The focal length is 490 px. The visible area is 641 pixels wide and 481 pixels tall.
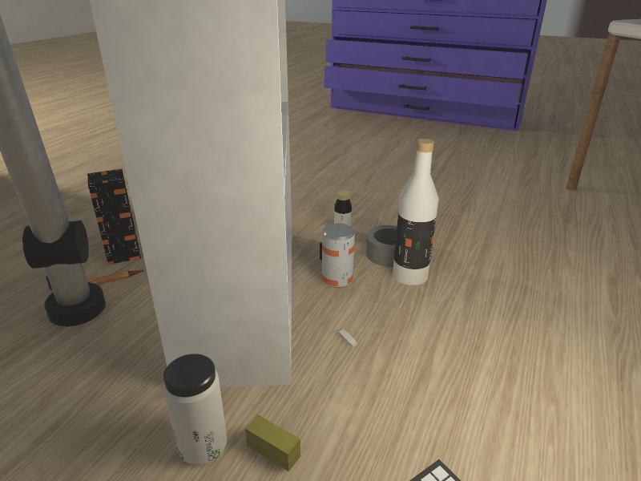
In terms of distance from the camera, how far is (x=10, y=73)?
683 mm

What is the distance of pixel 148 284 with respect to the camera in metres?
1.02

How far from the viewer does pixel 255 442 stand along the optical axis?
66.9 cm

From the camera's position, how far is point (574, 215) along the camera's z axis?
130.8 cm

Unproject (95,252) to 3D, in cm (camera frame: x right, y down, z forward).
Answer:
(-52.5, 2.7, 113.6)

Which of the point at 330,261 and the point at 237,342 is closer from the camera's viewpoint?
the point at 237,342

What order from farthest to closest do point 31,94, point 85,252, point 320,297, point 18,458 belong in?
point 31,94 → point 320,297 → point 85,252 → point 18,458

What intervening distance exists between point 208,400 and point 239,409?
145 millimetres

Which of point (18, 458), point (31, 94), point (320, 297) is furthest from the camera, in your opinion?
point (31, 94)

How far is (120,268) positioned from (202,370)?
556 mm

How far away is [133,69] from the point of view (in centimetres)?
53.2

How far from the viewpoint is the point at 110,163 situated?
162.2cm

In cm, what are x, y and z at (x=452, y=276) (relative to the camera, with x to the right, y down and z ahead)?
(28.5, 7.9, 105.2)

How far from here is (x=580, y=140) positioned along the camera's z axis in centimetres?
138.2

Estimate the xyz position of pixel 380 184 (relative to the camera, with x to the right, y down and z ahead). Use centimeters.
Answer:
(18.4, -17.0, 148.0)

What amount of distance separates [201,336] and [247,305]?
9.1cm

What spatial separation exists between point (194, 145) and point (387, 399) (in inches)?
18.79

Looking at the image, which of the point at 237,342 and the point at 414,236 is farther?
the point at 414,236

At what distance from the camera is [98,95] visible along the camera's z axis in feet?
7.95

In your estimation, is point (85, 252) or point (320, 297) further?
point (320, 297)

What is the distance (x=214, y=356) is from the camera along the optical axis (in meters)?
0.75

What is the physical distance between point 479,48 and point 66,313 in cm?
175.7

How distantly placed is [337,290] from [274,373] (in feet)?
0.93
